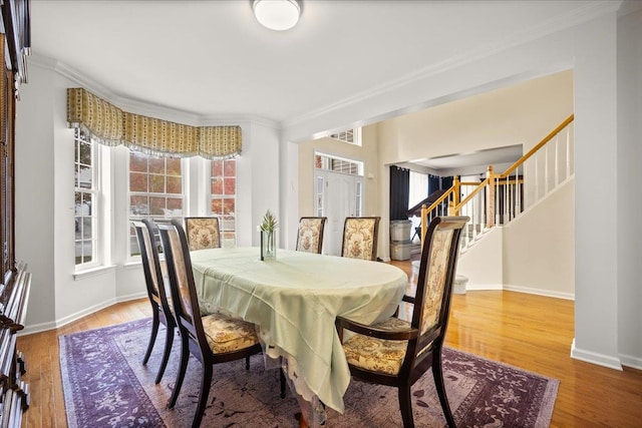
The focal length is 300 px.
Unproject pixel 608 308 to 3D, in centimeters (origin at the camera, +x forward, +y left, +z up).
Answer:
(213, -201, -66)

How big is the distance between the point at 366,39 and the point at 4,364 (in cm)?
282

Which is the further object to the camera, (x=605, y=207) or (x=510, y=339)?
(x=510, y=339)

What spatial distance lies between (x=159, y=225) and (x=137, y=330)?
184 cm

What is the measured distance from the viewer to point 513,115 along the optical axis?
5184 millimetres

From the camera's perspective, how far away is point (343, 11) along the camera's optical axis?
86.6 inches

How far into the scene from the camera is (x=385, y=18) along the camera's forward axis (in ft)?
7.47

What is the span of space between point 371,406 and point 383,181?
6.01 metres

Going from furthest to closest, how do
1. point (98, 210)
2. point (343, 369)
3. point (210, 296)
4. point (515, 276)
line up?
point (515, 276) > point (98, 210) > point (210, 296) > point (343, 369)

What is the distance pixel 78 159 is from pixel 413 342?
12.8 feet

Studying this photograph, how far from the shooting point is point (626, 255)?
2.14 metres

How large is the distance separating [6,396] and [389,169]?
280 inches

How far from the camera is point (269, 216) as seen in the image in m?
2.39

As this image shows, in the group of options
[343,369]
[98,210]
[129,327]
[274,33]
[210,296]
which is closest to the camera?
[343,369]

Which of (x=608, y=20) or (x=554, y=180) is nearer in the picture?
(x=608, y=20)

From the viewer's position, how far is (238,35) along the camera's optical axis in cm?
249

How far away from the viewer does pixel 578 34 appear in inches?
88.4

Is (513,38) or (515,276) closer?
(513,38)

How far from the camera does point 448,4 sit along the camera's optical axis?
212 centimetres

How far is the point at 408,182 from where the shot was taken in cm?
816

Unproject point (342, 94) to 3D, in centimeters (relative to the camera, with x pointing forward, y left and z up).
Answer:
(369, -26, 144)

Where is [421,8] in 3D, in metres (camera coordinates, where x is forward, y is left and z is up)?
(2.16, -0.72, 1.46)

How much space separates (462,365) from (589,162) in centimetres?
172
